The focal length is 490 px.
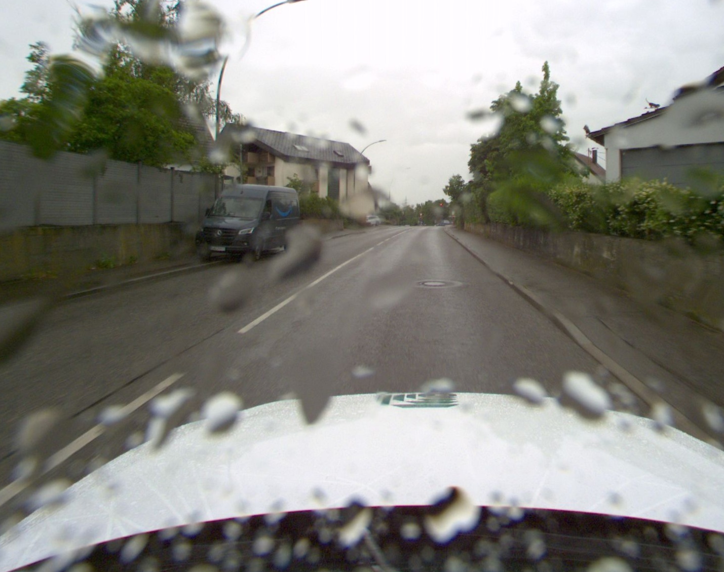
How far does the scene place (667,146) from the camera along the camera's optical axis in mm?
11466

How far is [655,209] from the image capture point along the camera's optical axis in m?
6.86

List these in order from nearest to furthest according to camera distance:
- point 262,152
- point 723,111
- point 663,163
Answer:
point 723,111
point 663,163
point 262,152

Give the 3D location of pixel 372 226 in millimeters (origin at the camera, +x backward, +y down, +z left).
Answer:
(-63938, -7862, -1643)

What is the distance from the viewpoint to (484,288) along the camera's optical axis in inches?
376

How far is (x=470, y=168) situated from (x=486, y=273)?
33.1m

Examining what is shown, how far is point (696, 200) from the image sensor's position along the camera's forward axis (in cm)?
576

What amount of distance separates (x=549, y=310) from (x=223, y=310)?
497 centimetres

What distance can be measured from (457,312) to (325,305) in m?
2.21

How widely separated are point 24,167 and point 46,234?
1531mm

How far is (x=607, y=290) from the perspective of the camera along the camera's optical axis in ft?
26.4

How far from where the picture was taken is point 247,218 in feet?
53.9

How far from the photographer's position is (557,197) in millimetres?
12211

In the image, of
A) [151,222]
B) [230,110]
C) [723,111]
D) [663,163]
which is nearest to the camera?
[723,111]

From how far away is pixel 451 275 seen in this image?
37.5 ft

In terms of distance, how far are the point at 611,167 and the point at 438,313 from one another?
8142 millimetres

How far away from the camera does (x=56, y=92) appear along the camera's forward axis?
14812mm

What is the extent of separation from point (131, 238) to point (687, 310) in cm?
1402

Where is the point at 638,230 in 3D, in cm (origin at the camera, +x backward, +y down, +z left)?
(-820, -96, -491)

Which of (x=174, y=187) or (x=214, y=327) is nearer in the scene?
(x=214, y=327)

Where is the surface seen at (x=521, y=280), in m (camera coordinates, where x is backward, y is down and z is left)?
(-9.51, -0.11, -3.17)

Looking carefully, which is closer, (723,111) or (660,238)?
(660,238)
